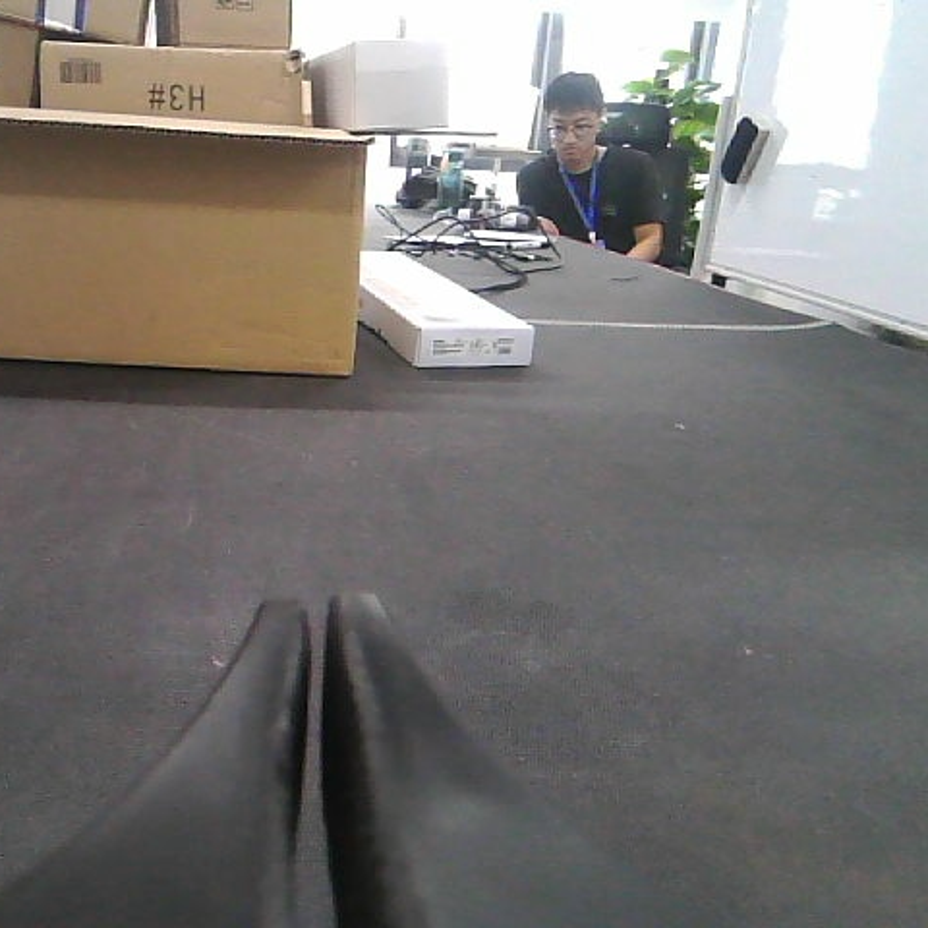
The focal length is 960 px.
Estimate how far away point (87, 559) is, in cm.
56.5
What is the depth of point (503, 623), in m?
0.52
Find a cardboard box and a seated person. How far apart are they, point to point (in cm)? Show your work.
Cardboard box: pixel (122, 240), depth ≈ 93.3 cm
Seated person: pixel (586, 174), depth ≈ 316.0 cm
Offset in the image plane ≈ 123.2 cm
Depth offset = 316.0 - 93.3 = 222.7 cm
Straight-line distance = sqrt(offset in the image plane^2 + depth offset^2) = sqrt(123.2^2 + 222.7^2) = 254.5 cm
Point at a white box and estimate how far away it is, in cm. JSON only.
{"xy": [445, 329], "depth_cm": 104.8}
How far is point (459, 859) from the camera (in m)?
0.07
